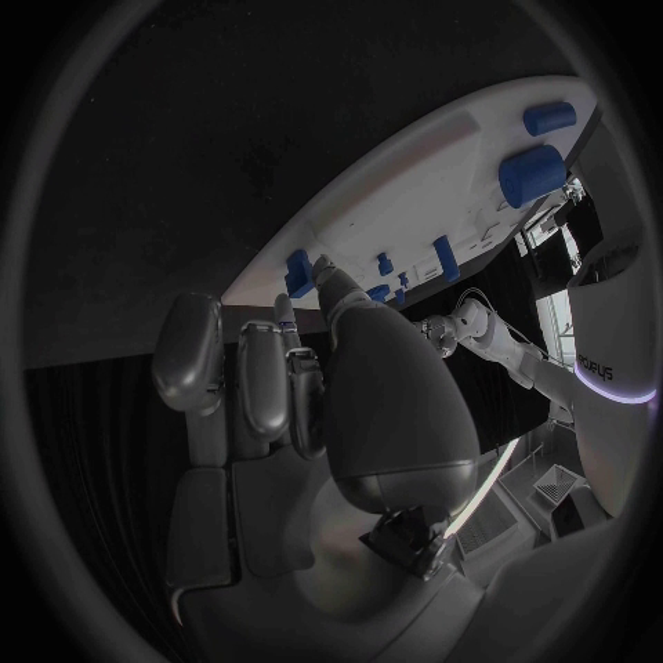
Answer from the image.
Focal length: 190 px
If I'm looking through this camera, how far away is the surface at 369,158 in mm? Approx. 83 mm.
How much extra distance from the camera does the surface at 214,264 have compared with the surface at 287,141 in mm? Approx. 54 mm.
Is the surface at 481,250 nearer to the point the photo was taken from than the surface at 399,260? No.
the depth at the surface at 304,264 in mm? Approx. 132 mm.
how far away is the surface at 181,272 from the camera in this shot
Use mm. Approx. 110 mm.
